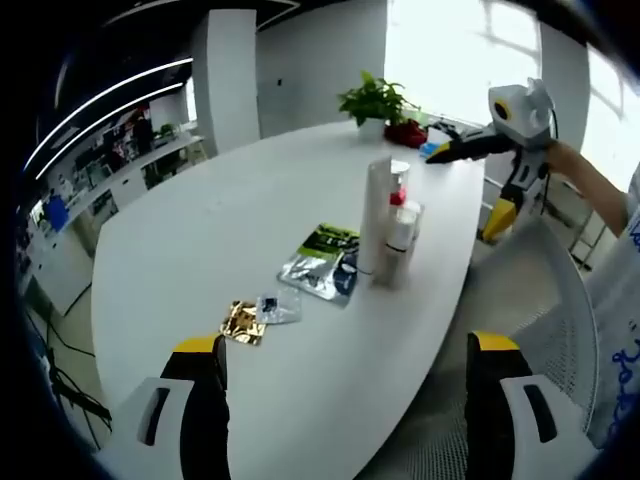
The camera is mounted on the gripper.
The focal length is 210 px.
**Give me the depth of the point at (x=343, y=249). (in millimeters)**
365 millimeters

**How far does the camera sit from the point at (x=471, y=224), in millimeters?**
440 millimeters

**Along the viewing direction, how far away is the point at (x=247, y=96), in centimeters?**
197.2 centimeters

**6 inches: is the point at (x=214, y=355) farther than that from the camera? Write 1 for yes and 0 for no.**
0

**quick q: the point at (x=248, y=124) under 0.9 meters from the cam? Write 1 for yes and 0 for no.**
0

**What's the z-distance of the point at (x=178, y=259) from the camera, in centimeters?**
34.2 centimeters

